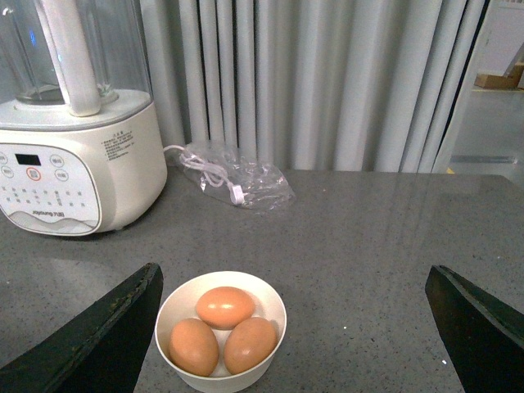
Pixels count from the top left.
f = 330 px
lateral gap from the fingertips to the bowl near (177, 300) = left 3.6 inches
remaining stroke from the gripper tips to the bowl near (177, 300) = 6.0 inches
